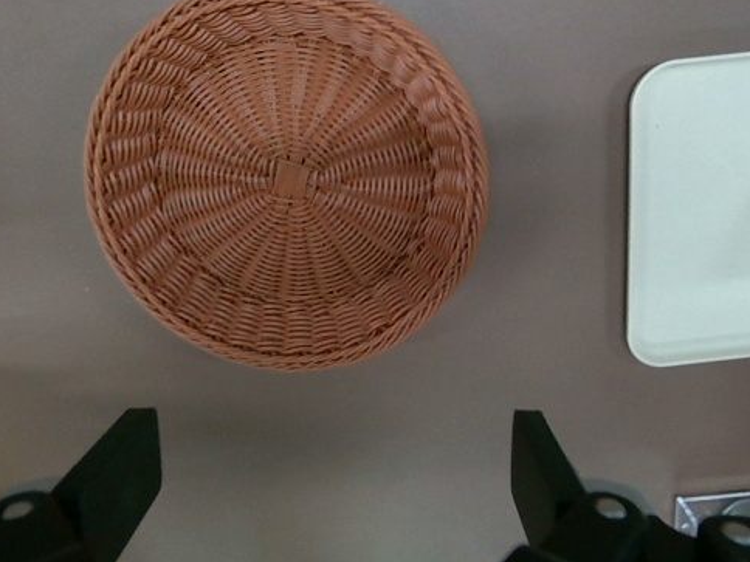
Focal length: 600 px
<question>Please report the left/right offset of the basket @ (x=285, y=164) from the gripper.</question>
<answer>Left: 6.4 cm.</answer>
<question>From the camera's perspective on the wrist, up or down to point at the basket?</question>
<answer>Up.</answer>
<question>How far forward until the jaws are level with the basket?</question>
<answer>32.0 cm.</answer>
